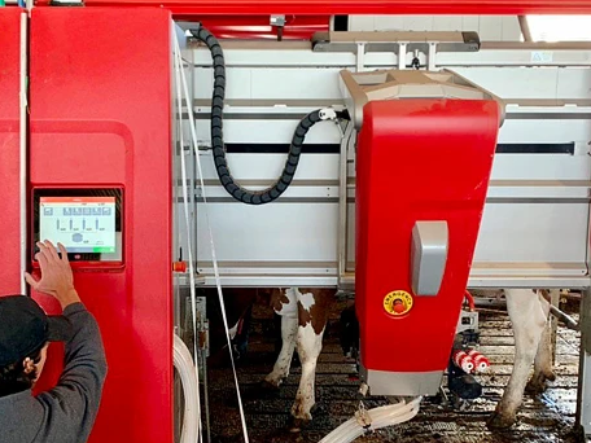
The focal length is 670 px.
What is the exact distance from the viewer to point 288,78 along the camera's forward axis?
2552 millimetres

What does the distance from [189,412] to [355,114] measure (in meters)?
1.04

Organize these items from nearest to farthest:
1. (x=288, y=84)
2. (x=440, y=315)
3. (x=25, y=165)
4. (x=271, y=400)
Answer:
(x=25, y=165), (x=440, y=315), (x=288, y=84), (x=271, y=400)

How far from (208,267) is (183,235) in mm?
310

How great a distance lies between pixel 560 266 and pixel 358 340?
88cm

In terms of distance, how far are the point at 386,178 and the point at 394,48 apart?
0.78 metres

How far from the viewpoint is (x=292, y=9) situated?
2.50 meters

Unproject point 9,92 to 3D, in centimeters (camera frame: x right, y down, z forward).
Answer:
(-73, -33, 167)

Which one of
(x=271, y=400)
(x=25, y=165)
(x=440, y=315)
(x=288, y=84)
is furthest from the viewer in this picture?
(x=271, y=400)

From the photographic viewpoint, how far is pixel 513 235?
2.68m

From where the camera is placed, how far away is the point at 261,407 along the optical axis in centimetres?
334

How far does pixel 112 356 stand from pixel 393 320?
89 cm

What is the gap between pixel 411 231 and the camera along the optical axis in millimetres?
2029

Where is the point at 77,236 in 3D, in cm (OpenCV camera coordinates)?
(-57, 4, 171)

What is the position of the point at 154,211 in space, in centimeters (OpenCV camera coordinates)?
(-37, -3, 173)

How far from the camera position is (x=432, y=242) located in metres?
1.97

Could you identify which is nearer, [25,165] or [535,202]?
[25,165]

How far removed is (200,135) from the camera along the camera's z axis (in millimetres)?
2540

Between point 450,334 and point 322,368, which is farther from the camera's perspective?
point 322,368

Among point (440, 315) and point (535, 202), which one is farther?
point (535, 202)

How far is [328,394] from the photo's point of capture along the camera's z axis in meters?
3.53

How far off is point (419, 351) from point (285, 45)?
123 cm

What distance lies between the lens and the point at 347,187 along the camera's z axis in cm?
263
